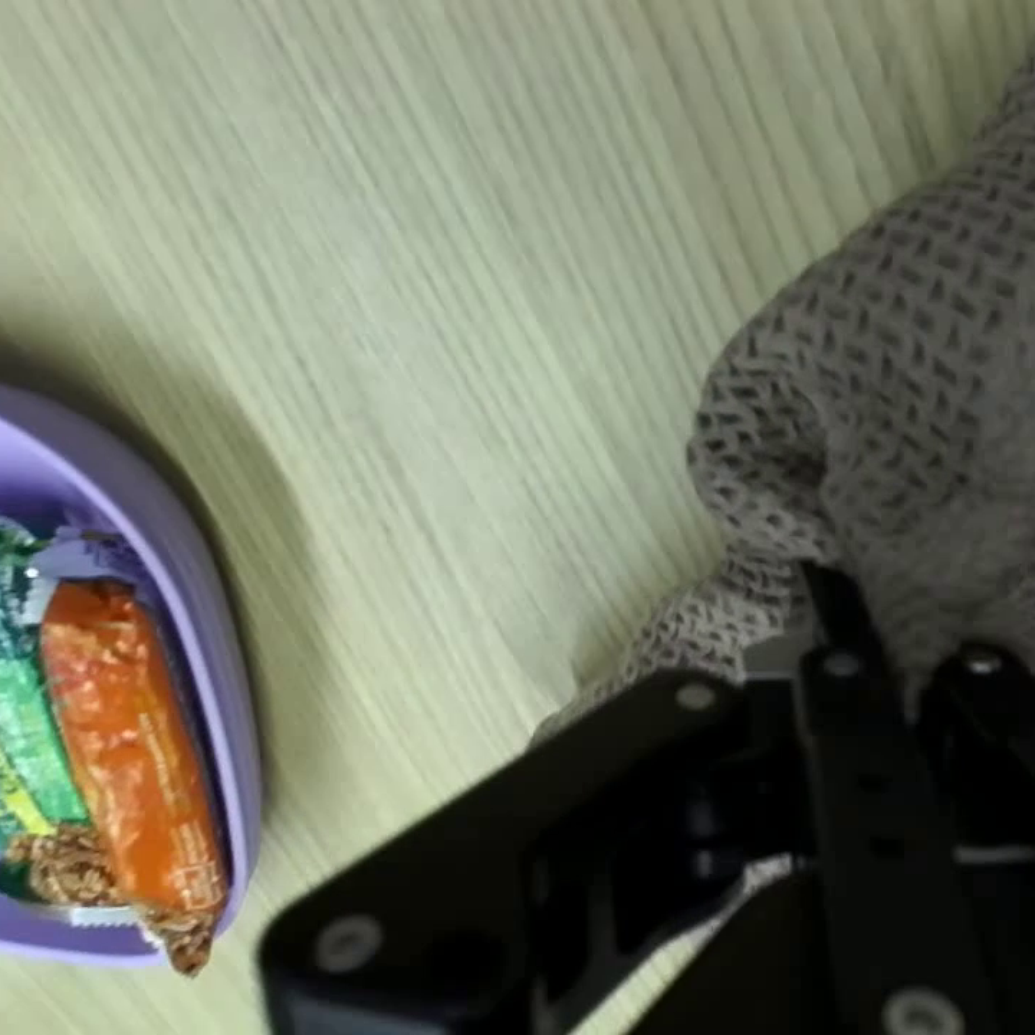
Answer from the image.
Q1. Width of the orange-wrapped snack at (x=130, y=742) please.
A1. 2.8cm

